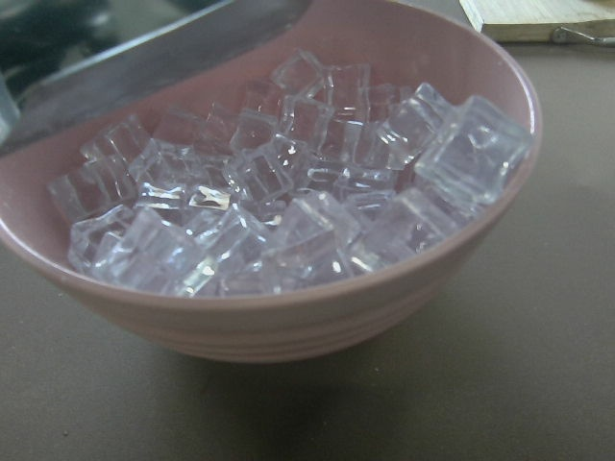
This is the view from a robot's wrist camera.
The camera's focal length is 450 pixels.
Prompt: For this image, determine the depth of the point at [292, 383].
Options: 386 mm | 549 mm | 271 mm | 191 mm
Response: 191 mm

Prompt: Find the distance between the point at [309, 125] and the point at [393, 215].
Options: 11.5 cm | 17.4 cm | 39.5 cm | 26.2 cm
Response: 11.5 cm

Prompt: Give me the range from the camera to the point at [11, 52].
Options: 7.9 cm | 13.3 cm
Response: 13.3 cm

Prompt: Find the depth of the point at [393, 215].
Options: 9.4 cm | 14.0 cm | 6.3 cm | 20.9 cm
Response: 14.0 cm

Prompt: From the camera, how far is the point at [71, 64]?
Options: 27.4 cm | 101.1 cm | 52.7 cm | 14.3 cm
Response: 14.3 cm

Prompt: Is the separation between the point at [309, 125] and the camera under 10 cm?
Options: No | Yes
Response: No

